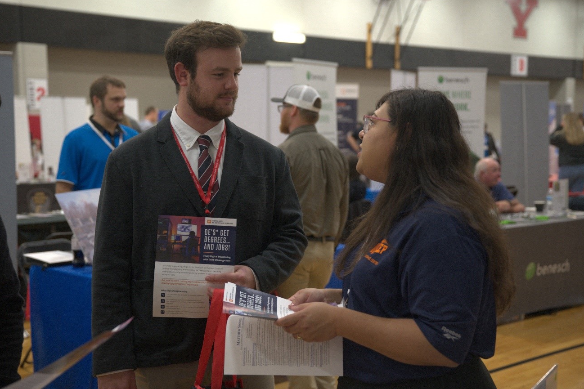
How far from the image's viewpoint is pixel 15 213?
4360 mm

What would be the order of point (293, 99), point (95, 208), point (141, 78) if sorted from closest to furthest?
point (95, 208), point (293, 99), point (141, 78)

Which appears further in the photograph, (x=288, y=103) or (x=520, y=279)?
(x=520, y=279)

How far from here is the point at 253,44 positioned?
39.0 feet

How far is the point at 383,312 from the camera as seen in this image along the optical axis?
4.33 ft

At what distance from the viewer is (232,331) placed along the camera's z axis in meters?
1.36

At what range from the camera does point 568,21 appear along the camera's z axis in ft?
58.1

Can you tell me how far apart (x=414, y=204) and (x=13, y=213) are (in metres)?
3.80

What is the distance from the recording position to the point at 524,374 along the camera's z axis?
379 centimetres

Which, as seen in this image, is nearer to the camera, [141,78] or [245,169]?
[245,169]

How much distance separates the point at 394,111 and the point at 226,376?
2.62 ft

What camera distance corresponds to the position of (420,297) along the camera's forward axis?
1.22m

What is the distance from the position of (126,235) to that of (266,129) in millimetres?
4576

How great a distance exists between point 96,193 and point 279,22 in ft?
33.3

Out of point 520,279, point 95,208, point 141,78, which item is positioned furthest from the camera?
point 141,78

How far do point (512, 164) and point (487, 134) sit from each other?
3.08 m

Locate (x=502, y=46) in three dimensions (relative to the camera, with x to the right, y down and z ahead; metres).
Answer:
(5.64, -3.97, 16.23)

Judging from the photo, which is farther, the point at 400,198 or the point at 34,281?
the point at 34,281

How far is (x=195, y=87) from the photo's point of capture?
1666mm

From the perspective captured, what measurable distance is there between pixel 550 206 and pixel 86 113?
6.41m

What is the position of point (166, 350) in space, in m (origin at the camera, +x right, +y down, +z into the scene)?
(-0.34, 0.42, 1.61)

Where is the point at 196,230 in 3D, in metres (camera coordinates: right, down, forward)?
(-0.25, 0.09, 1.59)

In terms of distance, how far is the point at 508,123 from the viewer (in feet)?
25.4
